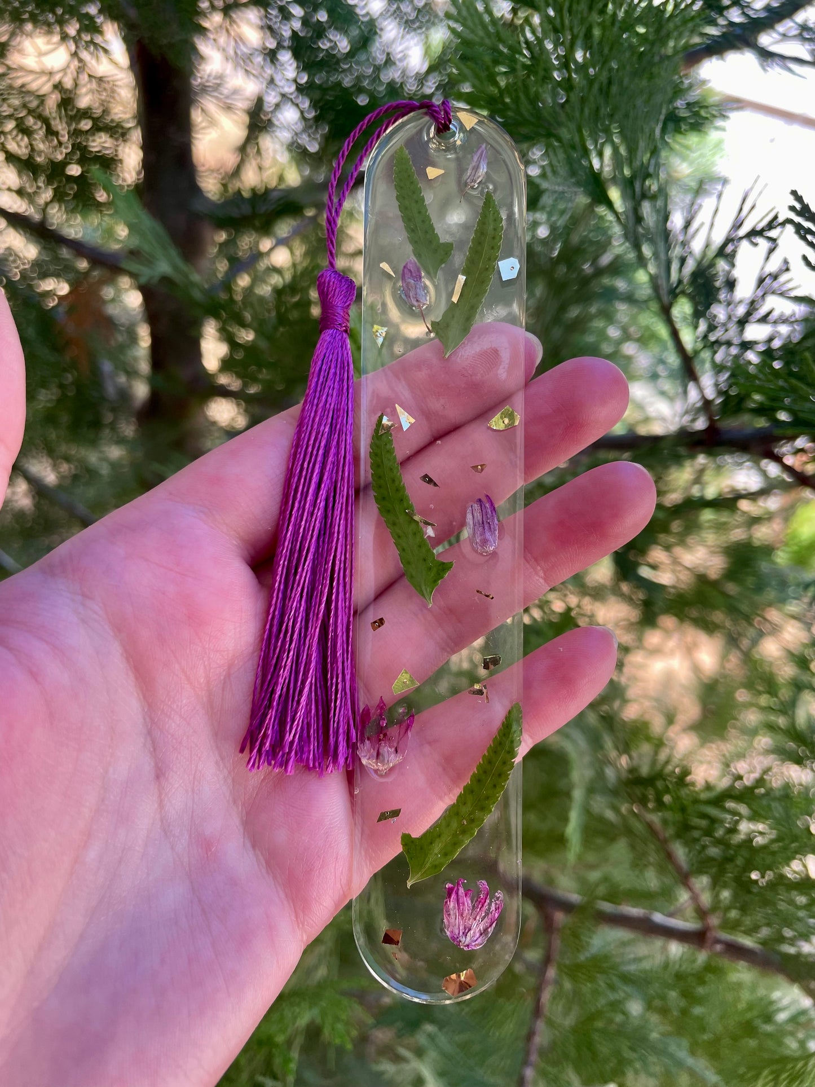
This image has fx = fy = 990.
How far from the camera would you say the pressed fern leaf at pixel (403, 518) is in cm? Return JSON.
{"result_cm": 15.0}
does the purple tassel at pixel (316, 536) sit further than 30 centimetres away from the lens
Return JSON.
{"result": false}
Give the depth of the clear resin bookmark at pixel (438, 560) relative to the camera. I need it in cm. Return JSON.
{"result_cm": 15.3}
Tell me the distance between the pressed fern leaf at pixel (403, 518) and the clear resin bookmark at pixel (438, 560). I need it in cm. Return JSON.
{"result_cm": 0.9}
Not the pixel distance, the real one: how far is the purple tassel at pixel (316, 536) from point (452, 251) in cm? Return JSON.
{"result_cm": 5.1}
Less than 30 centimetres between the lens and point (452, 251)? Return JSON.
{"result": true}
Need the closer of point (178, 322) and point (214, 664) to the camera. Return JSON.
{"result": "point (214, 664)"}
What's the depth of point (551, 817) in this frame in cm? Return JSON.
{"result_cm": 17.4}
